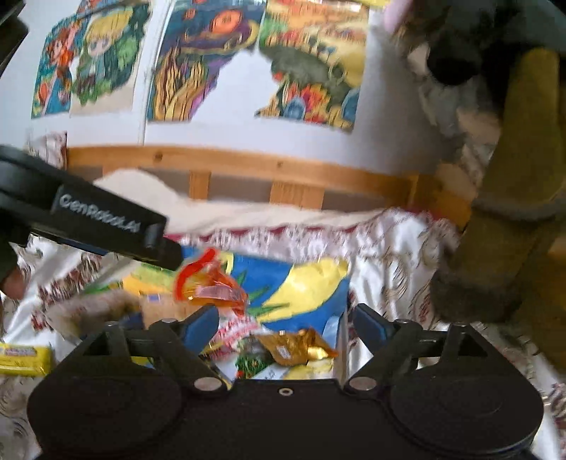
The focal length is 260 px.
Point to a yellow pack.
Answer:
(23, 359)

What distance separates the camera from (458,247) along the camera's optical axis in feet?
0.779

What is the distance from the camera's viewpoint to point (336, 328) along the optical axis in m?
0.296

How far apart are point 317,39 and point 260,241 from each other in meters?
0.507

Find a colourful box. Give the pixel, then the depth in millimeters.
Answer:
[311, 283], 393 millimeters

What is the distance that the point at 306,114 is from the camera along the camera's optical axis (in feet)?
1.891

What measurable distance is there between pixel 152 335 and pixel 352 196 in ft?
1.839

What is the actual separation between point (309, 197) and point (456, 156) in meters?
0.335

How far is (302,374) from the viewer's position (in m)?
0.237

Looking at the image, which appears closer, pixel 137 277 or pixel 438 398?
pixel 438 398

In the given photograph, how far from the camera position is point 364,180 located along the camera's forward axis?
571 mm

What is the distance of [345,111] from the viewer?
571mm

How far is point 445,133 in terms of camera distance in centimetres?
40.2

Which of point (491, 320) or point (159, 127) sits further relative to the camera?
point (159, 127)

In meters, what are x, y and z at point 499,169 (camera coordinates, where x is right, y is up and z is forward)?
(0.224, 0.078, 0.202)

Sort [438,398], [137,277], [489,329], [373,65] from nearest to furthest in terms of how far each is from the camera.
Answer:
1. [438,398]
2. [489,329]
3. [137,277]
4. [373,65]

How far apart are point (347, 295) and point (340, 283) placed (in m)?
0.035

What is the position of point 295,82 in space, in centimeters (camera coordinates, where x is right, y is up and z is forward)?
(2.2, 38.4, 54.5)

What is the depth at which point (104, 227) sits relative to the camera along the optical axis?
0.089m
